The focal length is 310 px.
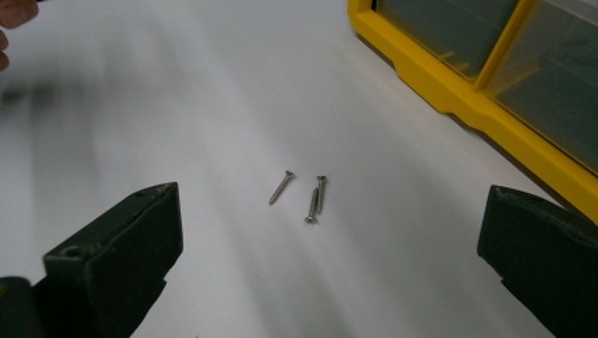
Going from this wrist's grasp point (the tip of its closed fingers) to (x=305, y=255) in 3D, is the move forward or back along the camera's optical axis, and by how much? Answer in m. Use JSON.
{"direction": "forward", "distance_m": 0.061}

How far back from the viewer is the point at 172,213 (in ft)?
0.256

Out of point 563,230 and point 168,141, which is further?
point 168,141

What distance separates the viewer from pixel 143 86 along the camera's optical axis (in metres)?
0.265

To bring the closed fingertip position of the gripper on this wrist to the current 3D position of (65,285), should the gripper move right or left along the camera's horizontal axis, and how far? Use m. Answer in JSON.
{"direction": "left", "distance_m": 0.049}

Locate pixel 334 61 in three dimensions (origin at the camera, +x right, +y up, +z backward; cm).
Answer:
(3.1, 9.4, -26.6)

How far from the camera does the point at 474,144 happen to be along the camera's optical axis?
0.207 metres

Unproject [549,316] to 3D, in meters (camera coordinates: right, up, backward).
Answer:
(0.058, -0.034, -0.071)

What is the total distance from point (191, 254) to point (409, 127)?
0.551 feet

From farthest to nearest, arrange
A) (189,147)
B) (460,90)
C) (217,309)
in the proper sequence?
1. (189,147)
2. (460,90)
3. (217,309)

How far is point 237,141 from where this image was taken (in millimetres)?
224

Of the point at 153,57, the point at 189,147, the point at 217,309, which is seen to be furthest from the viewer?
the point at 153,57

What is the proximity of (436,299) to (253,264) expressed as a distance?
0.099 metres

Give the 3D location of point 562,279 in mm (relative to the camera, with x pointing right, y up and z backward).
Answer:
(58, -25, -67)

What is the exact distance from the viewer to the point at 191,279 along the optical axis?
171 mm

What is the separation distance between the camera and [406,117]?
225 mm

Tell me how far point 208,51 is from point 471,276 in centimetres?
27.3

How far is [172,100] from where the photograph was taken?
0.252m

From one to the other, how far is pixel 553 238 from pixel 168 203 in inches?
3.55

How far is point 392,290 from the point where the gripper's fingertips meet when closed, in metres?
0.085

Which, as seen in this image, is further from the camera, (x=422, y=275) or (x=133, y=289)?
(x=422, y=275)

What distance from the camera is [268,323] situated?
0.511 feet

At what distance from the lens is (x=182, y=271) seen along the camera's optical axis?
0.174 metres

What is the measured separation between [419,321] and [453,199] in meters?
0.075

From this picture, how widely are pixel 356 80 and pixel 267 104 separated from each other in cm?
7.5

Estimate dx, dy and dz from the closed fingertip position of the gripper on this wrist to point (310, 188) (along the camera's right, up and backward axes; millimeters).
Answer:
(-1, -6, -86)

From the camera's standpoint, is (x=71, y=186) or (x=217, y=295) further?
(x=71, y=186)
